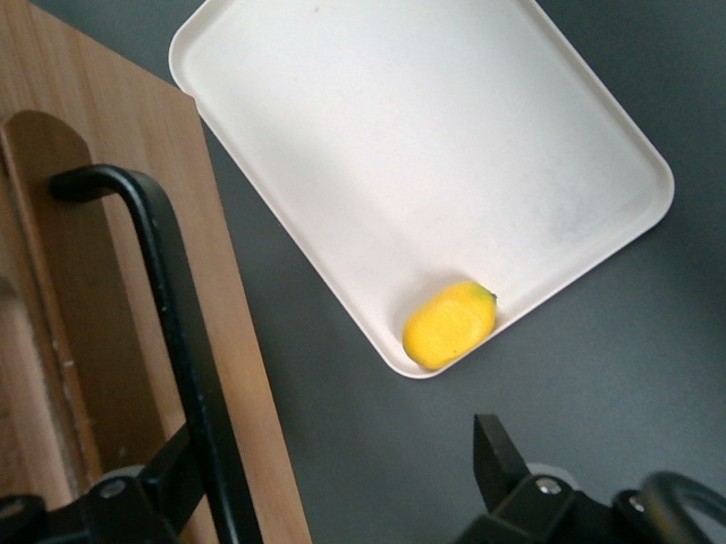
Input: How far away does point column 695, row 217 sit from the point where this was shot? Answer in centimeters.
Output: I'd estimate 32.8 centimeters.
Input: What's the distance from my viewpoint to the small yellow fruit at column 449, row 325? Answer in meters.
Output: Approximately 0.328 meters.
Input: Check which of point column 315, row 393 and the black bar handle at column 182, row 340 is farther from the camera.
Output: Farther: point column 315, row 393
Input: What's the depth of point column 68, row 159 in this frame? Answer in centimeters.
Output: Point column 68, row 159 sits about 14.3 centimeters away.
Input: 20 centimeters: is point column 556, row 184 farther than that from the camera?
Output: Yes
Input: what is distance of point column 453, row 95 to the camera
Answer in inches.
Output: Maybe 13.9 inches.
